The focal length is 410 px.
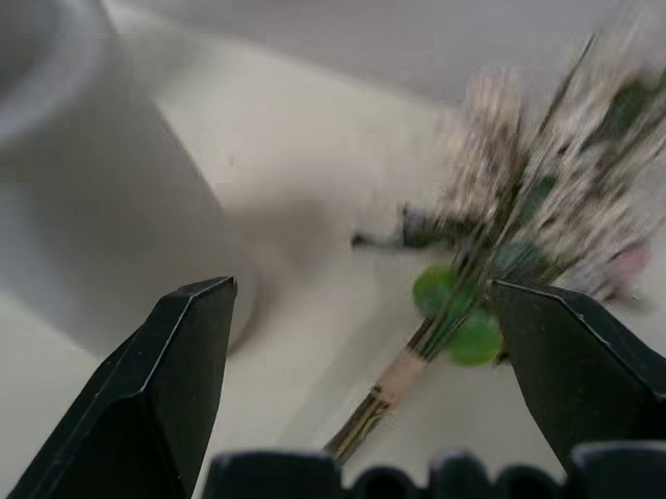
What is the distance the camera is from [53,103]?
0.085 metres

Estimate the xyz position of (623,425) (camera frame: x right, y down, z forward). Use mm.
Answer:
(44, 27, 61)

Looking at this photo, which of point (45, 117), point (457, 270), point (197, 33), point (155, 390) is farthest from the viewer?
point (197, 33)

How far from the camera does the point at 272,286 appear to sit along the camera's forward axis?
0.218 m

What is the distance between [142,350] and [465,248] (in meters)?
0.136

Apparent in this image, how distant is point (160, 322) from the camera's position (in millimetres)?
68

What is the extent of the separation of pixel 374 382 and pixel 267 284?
7.4cm

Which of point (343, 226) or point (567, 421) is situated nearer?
point (567, 421)

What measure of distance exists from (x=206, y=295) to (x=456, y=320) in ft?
0.372

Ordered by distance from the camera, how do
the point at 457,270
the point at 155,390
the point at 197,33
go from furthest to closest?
the point at 197,33, the point at 457,270, the point at 155,390

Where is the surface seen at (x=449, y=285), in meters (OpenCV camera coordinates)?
(0.050, 0.015, 0.170)

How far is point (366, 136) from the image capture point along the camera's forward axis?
0.271 m

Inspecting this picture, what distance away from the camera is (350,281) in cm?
22.1

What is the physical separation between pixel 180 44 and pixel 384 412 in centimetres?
29.6

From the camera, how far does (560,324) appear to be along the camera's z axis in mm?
75

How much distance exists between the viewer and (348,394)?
18.9 centimetres

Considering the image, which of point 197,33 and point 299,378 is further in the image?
point 197,33

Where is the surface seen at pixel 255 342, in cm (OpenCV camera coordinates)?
(-3.6, 4.6, 20.2)

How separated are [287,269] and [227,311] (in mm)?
125

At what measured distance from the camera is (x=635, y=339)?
66 millimetres

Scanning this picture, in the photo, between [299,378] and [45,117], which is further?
[299,378]

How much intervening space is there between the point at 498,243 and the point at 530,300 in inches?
3.14

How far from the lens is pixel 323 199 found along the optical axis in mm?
246
